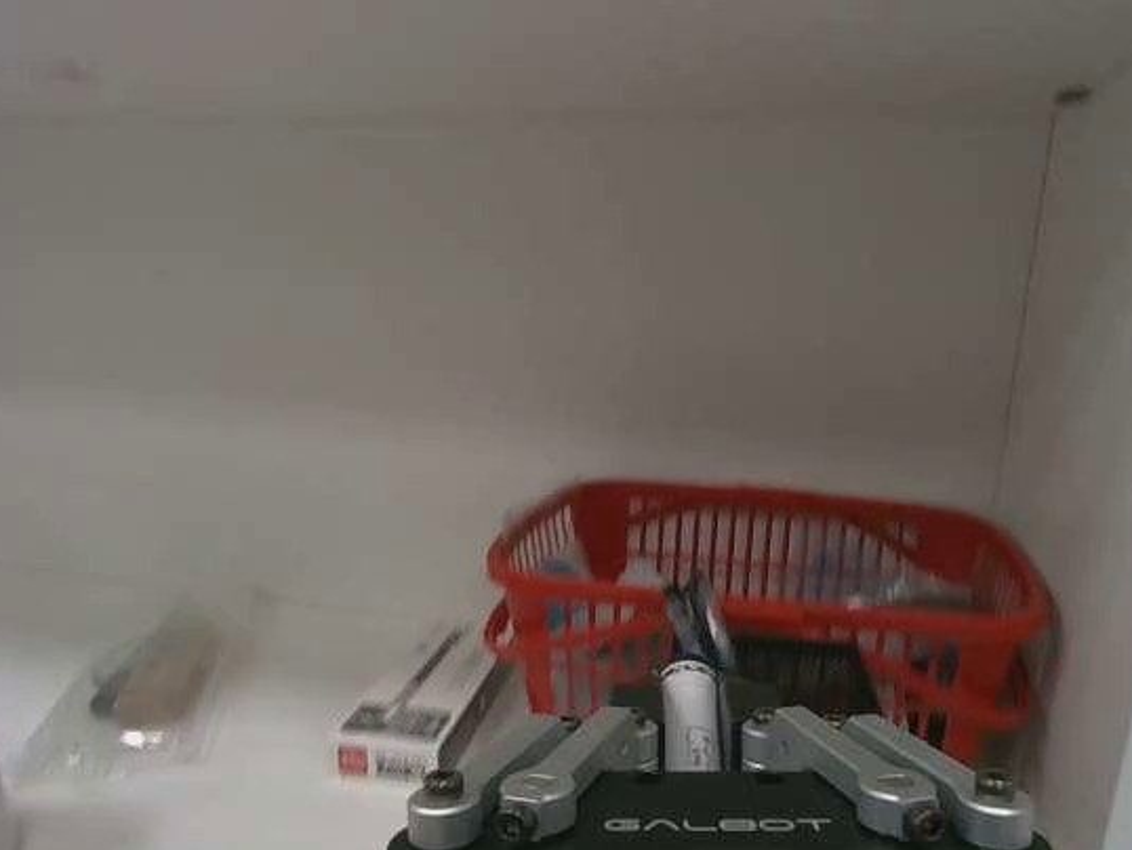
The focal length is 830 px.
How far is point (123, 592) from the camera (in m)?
0.609
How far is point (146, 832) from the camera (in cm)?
36.2
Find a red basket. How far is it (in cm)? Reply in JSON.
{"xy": [781, 556], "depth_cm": 50.3}
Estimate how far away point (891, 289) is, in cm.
46.4
